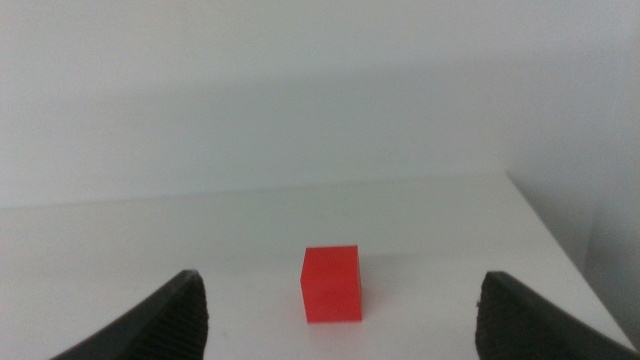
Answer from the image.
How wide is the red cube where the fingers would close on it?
5.0 centimetres.
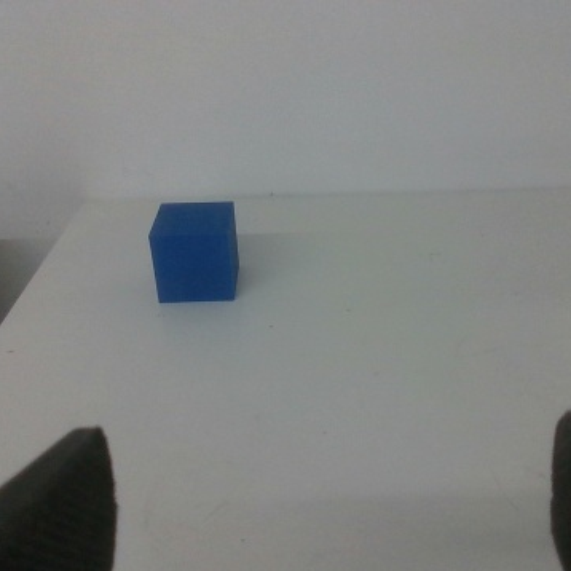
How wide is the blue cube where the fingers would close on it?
5.5 centimetres.
